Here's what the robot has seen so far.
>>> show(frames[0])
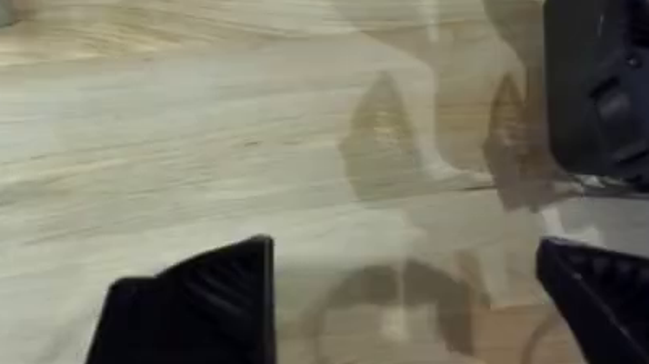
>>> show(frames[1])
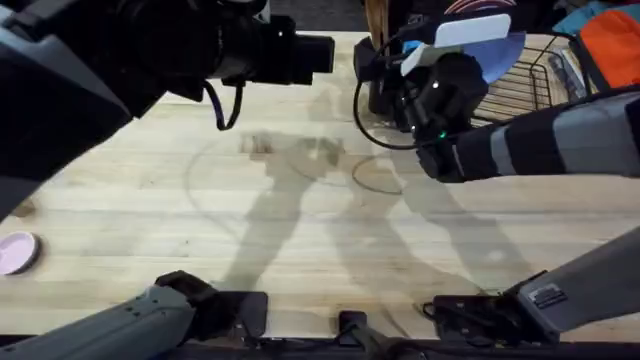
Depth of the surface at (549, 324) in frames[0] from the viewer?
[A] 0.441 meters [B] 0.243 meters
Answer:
A
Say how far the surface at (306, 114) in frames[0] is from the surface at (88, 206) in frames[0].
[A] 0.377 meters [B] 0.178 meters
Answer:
B
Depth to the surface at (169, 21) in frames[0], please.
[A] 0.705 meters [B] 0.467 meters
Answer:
B
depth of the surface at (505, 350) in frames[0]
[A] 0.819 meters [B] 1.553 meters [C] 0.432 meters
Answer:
C
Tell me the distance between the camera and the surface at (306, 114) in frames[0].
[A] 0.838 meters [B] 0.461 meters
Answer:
B
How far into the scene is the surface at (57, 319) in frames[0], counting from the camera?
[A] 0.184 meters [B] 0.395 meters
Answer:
B
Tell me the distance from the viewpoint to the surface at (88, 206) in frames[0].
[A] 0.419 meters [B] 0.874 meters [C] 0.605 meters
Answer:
A
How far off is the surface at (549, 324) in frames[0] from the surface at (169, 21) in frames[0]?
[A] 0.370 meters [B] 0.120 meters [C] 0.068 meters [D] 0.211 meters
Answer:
A
